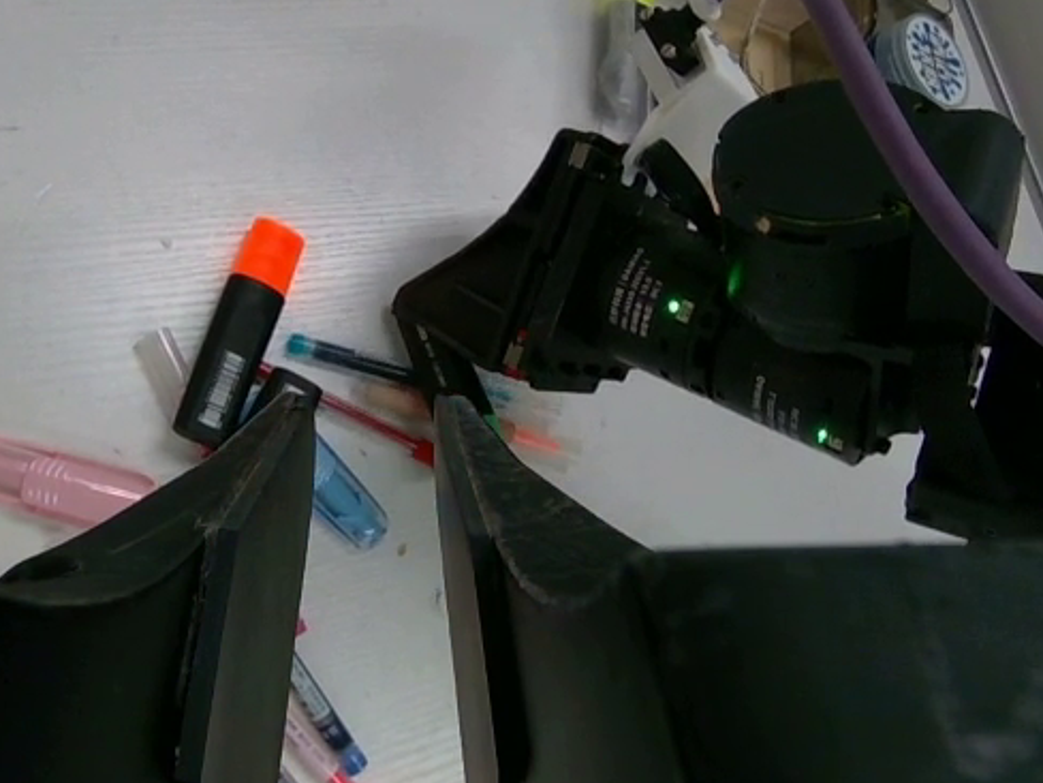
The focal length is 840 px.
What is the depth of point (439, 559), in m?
0.38
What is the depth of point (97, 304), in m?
0.35
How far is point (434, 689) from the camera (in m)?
0.37
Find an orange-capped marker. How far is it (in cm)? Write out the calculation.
Position in the image: (248, 311)
Endpoints: (197, 441), (281, 224)
Size in pixels = sqrt((281 - 197)^2 + (441 - 224)^2) = 233 px
Physical size ≈ 10.4 cm
Distance from the camera = focal length * physical size / size in pixels = 840 * 10.4 / 233 = 37.5 cm
